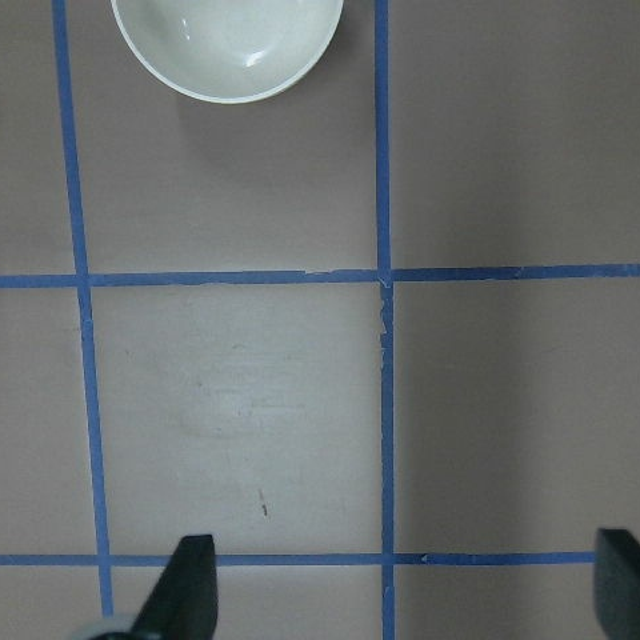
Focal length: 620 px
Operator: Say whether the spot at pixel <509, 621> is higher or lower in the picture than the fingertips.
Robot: lower
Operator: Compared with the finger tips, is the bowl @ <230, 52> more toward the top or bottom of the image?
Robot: top
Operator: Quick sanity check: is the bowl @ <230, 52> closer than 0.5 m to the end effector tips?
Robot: yes
